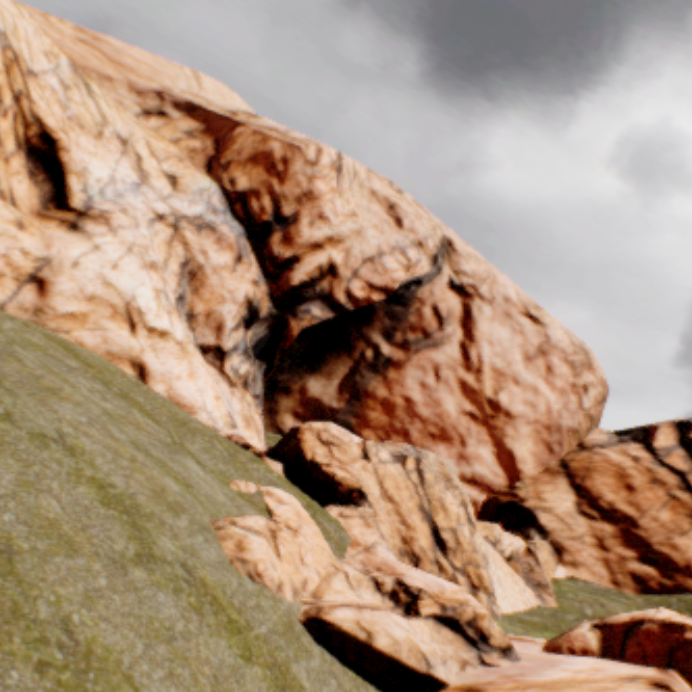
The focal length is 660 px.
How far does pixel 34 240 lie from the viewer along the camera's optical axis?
22.4 metres

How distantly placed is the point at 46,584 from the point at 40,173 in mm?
19821

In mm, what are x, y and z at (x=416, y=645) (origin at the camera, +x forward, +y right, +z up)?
(12494, 1402, -5941)

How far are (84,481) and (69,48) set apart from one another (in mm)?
32855

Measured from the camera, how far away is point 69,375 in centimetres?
1686

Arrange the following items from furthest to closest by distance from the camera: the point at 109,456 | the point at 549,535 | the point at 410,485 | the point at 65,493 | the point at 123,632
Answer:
the point at 549,535
the point at 410,485
the point at 109,456
the point at 65,493
the point at 123,632

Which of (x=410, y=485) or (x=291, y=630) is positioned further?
(x=410, y=485)

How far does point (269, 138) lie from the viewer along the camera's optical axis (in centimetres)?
3271

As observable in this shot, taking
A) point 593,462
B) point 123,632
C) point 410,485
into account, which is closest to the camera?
point 123,632

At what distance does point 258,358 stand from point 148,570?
2203 cm

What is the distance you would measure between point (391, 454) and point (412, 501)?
199 cm

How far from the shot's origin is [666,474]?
35.7m

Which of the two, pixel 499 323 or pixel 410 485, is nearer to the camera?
pixel 410 485

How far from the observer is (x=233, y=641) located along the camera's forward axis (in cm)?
990

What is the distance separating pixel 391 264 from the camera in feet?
114

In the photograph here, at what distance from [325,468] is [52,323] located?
32.9 ft

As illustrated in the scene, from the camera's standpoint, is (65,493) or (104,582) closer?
(104,582)

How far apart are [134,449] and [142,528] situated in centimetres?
307

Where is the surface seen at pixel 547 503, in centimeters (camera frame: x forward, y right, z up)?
(3459, 1079, -853)

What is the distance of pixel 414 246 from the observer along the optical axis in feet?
117

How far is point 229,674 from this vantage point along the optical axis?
9.15 metres

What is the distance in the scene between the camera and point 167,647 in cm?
876

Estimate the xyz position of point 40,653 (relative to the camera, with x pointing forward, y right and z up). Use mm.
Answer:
(7248, -3487, -3521)
